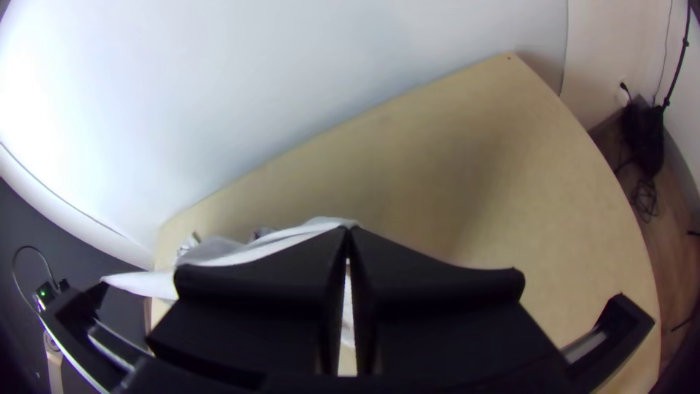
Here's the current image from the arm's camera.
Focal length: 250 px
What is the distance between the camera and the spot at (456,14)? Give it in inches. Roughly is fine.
Roughly 15 in

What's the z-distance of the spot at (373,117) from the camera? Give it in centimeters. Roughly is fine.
Roughly 48 cm

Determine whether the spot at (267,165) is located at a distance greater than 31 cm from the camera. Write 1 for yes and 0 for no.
1

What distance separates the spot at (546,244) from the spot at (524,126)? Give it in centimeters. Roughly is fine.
Roughly 19 cm

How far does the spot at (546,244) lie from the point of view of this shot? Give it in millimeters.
Roughly 229 mm

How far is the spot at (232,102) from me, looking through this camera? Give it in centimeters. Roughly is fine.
Roughly 45 cm

